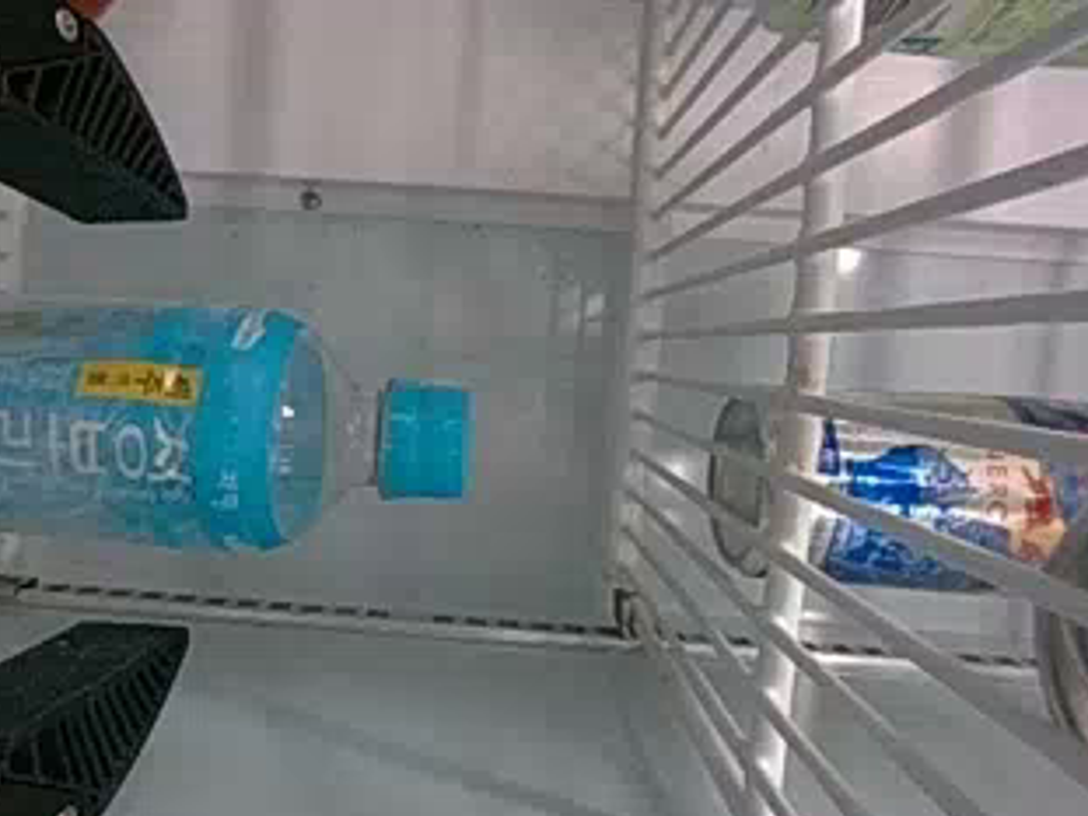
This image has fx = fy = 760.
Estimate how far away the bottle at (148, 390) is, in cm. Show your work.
Real size ≈ 5.9 cm
Edge pixels: (139, 542), (154, 304)
Apparent size = √((154 - 139)² + (542 - 304)²) = 238 px
Distance from the camera = focal length × real size / apparent size = 760 × 5.9 / 238 = 18.8 cm
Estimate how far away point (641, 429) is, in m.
0.328
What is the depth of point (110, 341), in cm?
18.0
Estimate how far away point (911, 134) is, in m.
0.322
